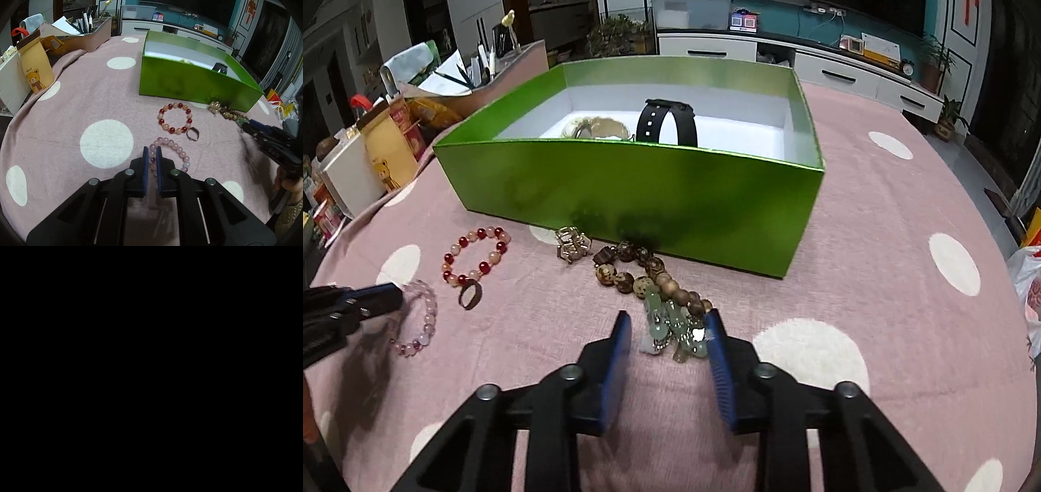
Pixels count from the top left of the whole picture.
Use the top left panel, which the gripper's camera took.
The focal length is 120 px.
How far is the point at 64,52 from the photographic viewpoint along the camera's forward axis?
236 millimetres

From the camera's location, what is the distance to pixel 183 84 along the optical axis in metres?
0.176

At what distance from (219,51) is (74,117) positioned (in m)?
0.430

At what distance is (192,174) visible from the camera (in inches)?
5.15

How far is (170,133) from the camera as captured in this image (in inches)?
6.44

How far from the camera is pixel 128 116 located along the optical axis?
0.169 m

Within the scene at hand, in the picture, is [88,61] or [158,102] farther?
[88,61]

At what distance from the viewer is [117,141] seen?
0.144m

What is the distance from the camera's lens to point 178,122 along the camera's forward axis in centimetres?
17.6

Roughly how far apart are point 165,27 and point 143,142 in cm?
191.6

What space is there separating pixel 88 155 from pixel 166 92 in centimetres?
15.3

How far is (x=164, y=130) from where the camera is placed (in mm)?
164

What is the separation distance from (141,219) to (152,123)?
12.9 cm

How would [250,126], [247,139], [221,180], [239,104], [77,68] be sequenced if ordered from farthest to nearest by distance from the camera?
[77,68] → [239,104] → [247,139] → [250,126] → [221,180]

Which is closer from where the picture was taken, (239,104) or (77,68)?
(239,104)

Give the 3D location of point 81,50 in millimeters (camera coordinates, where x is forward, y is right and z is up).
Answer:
(256, -212, 209)

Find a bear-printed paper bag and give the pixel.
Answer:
(35, 64)

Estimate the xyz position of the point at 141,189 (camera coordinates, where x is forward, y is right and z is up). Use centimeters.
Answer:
(6.3, -0.6, -4.3)
